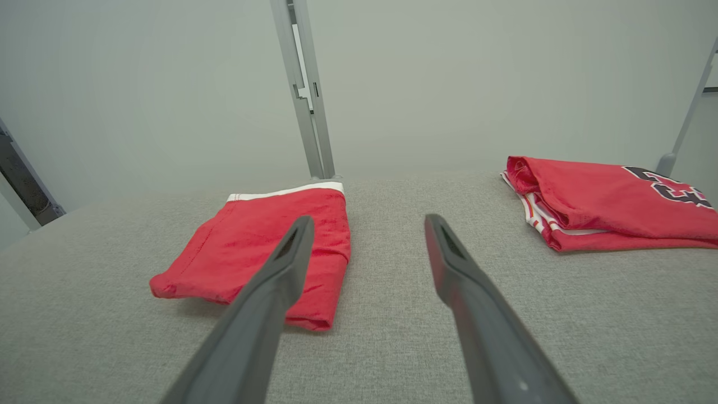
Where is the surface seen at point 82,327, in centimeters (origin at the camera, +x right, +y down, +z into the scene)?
(-27.0, 12.3, 25.3)

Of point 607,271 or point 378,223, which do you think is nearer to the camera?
point 607,271

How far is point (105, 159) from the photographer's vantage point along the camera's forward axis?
86.3 cm

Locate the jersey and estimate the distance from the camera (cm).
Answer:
(606, 202), 29.1 cm

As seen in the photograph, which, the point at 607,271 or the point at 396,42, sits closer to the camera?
the point at 607,271

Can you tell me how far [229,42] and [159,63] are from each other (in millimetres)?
211

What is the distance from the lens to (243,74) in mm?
713

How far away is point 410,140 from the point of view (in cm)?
76.4

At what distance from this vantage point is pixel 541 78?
2.172 feet

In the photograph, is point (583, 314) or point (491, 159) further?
point (491, 159)

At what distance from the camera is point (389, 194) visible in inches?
16.15

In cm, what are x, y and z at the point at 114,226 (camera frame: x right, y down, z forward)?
(-38.7, 4.2, 42.0)

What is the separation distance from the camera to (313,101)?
0.73 meters

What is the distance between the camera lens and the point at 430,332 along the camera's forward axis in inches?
8.43

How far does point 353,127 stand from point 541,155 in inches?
20.59

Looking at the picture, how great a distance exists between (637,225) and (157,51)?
1004mm

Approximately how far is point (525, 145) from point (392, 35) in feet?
1.49

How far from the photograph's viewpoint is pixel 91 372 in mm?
215
